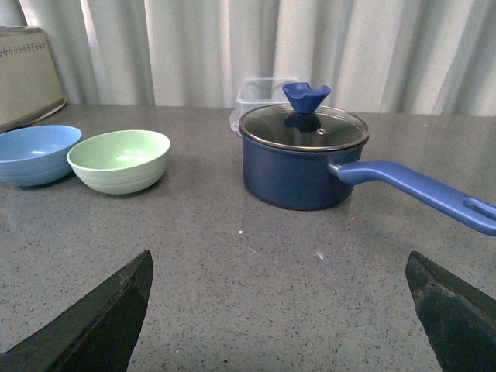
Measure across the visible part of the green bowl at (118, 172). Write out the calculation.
Actual size ≈ 12.5 cm
Edges: (68, 162), (167, 162)
Size in pixels = 167 - 68 = 99 px
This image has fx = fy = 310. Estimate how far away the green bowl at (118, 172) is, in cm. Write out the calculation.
Distance = focal length · actual size / size in pixels = 310 · 12.5 / 99 = 39.1 cm
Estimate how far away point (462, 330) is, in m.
0.077
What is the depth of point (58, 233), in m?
0.351
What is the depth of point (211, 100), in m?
0.802
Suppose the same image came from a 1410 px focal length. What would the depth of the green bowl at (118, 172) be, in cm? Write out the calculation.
Distance = focal length · actual size / size in pixels = 1410 · 12.5 / 99 = 178.0 cm
